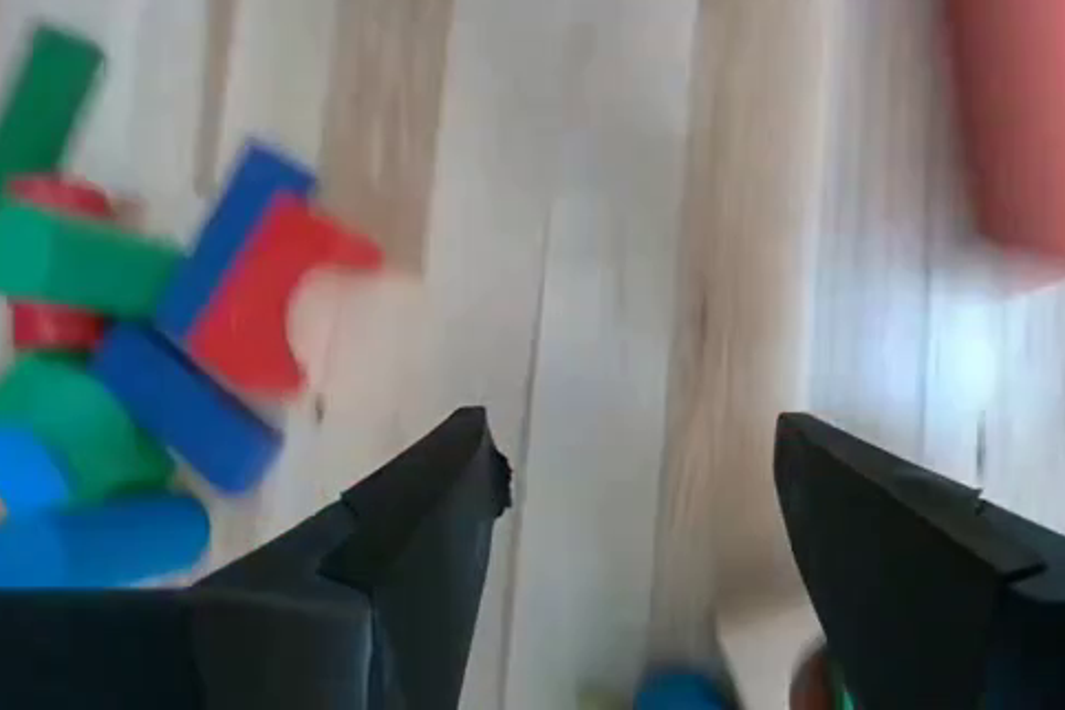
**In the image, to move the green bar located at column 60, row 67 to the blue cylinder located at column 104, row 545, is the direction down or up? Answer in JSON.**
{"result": "down"}

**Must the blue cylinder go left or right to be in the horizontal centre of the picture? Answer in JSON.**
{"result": "right"}

